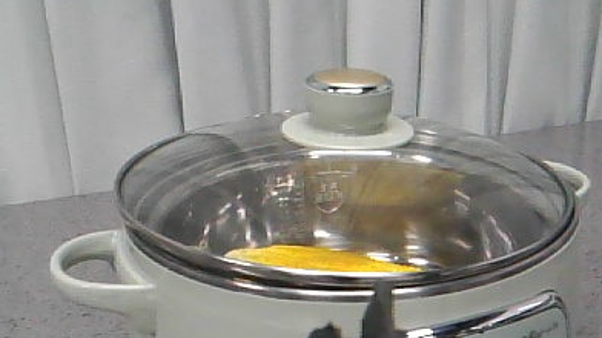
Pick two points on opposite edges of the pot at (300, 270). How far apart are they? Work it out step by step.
Physical size ≈ 24.3 cm
Edges: (53, 276), (576, 264)
Apparent size = √((576 − 53)² + (276 − 264)²) = 523 px
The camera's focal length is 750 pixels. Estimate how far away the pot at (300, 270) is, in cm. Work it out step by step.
Distance = focal length × physical size ÷ apparent size = 750 × 24.3 ÷ 523 = 34.8 cm
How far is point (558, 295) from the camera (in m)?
0.344
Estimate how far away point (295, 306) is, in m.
0.305
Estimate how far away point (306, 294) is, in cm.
30.3
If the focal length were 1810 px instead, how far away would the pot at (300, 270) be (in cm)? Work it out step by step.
Distance = focal length × physical size ÷ apparent size = 1810 × 24.3 ÷ 523 = 84.1 cm
